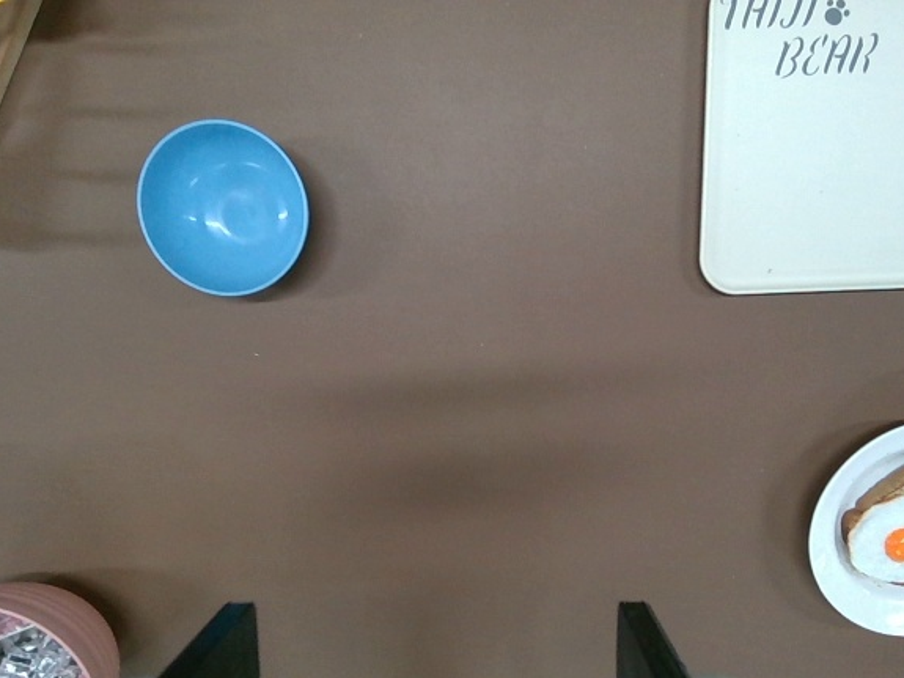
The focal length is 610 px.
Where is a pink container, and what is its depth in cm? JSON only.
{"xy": [55, 609], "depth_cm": 54.5}
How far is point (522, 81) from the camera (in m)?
0.505
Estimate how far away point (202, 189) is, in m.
0.506
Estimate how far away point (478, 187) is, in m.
0.523
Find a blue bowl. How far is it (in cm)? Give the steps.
Pixel: (224, 205)
Edges: (148, 244), (296, 171)
Span in pixels = √((296 - 148)² + (244 - 171)²) = 165 px
Physical span ≈ 13.4 cm
Distance = focal length · physical span / span in pixels = 610 · 13.4 / 165 = 49.5 cm
